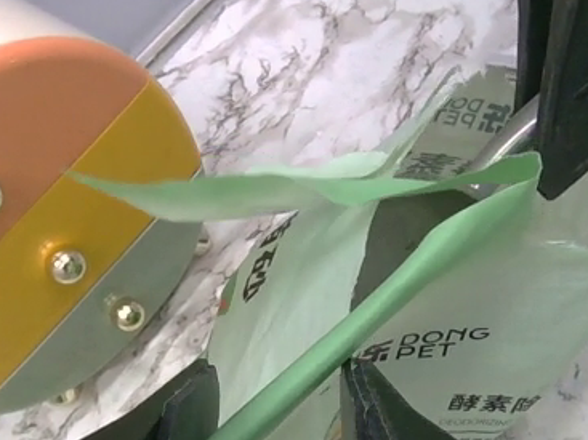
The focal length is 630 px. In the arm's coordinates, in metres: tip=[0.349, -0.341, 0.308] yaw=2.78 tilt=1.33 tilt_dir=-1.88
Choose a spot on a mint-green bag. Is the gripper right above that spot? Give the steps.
Mint-green bag: pixel (483, 317)
Spot straight below the gripper: (278, 372)
Error right in the picture ≈ 0.055 m
Error up in the picture ≈ 0.038 m
Picture right, in the arm's axes = (cos(yaw), sin(yaw)) = (cos(2.78), sin(2.78)) = (-0.935, 0.354)
Picture up, in the arm's axes = (-sin(yaw), cos(yaw)) = (-0.354, -0.935)
Move = error right * picture right + error up * picture up = 0.055 * (-0.935, 0.354) + 0.038 * (-0.354, -0.935) = (-0.065, -0.016) m
Target = tip + move = (0.349, -0.341) + (-0.065, -0.016) = (0.284, -0.357) m
Length of the move = sqrt((-0.065)^2 + (-0.016)^2) = 0.067 m
Lined up (within 0.02 m)? 0.067 >= 0.02, so no
